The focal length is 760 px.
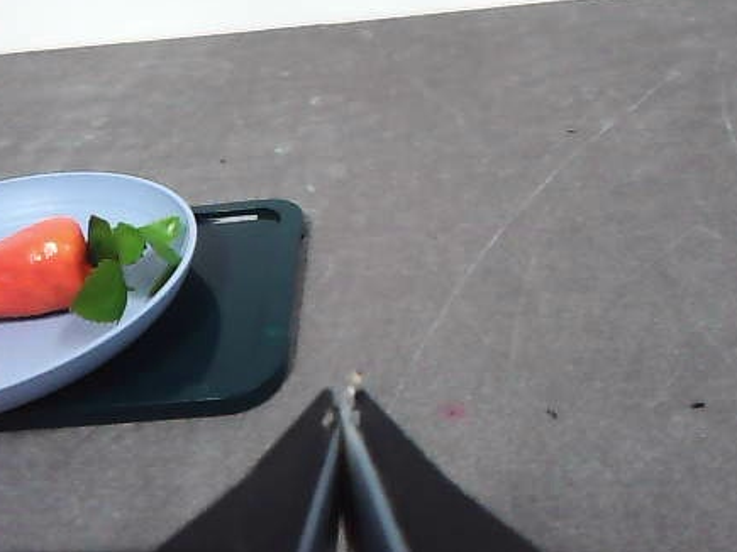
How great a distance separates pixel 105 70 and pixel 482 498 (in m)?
0.575

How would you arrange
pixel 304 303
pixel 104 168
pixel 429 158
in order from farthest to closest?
pixel 104 168 → pixel 429 158 → pixel 304 303

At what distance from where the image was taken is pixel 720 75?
55.0cm

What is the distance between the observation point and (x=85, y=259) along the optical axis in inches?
13.45

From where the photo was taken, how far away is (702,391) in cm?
29.7

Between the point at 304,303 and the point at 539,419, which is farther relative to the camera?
the point at 304,303

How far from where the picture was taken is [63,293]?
33.8 centimetres

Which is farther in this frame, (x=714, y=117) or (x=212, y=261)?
(x=714, y=117)

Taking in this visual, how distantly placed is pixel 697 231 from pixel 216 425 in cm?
25.3

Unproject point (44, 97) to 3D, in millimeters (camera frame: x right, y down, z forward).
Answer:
(-279, -154, 649)

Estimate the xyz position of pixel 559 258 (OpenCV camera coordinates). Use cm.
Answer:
(9.4, -0.9, 37.9)

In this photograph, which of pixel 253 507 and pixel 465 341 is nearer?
pixel 253 507

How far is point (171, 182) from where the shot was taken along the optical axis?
0.491m

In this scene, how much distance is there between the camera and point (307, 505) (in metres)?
0.089

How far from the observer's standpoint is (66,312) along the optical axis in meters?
0.361

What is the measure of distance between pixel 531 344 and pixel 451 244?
8.7 centimetres

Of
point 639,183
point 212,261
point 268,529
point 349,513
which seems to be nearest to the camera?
point 268,529

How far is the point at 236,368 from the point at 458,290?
0.112 m

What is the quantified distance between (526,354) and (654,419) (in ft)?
0.186

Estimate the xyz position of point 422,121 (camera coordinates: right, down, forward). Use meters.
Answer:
(0.038, -0.109, 0.534)

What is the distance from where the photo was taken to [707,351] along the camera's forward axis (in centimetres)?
31.5

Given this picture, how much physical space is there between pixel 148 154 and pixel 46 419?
262 millimetres

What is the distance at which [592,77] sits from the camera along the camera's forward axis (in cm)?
57.0
